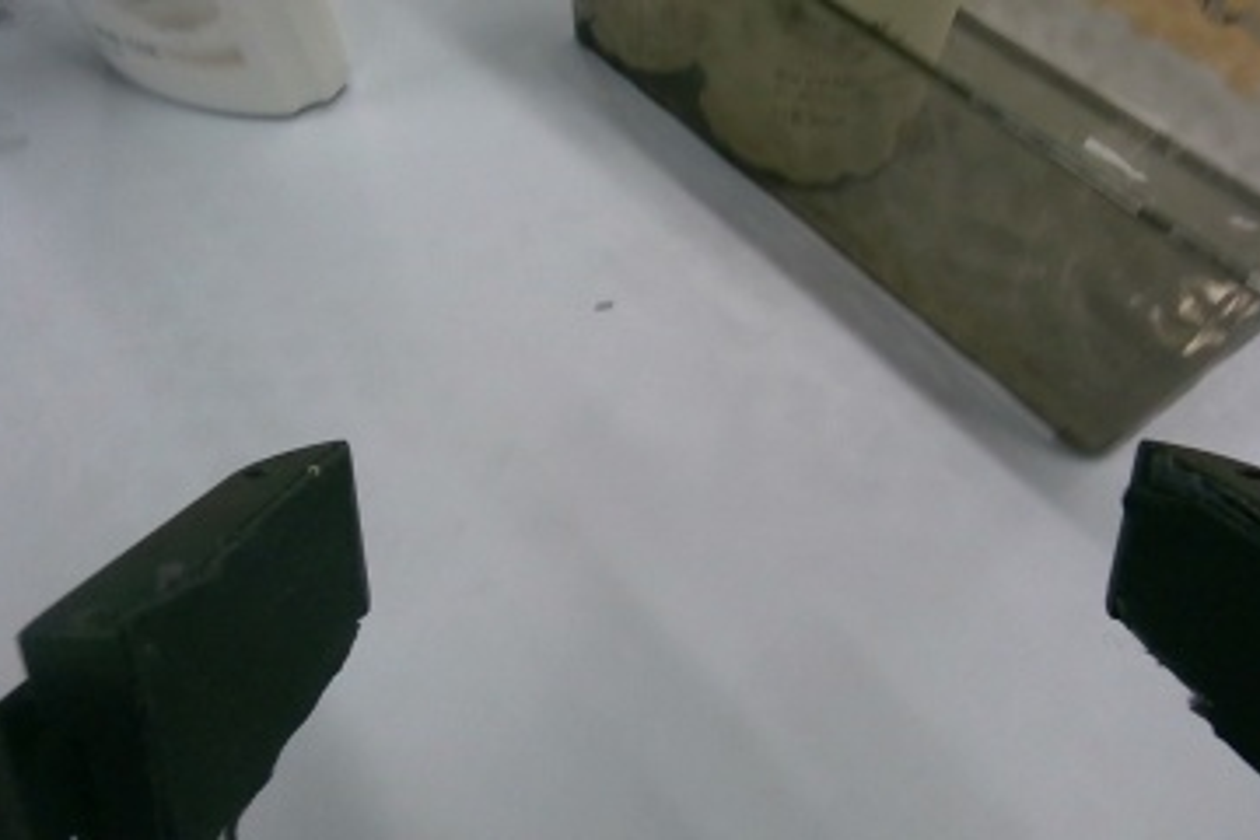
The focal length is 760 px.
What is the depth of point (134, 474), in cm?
20.9
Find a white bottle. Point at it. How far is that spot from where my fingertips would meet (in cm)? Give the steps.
Where the fingertips would meet: at (727, 463), depth ≈ 11.2 cm
White bottle: at (243, 57), depth ≈ 26.2 cm
Ahead = object depth - fingertip depth = 26.2 - 11.2 = 15.0 cm
Right of the fingertips ≈ -15.6 cm
Down from the fingertips ≈ -13.2 cm
Total distance = √(ahead² + right² + down²) = √(15.0² + (-15.6)² + (-13.2)²) = 25.3 cm
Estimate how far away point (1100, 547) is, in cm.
20.8
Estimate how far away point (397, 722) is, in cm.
18.0
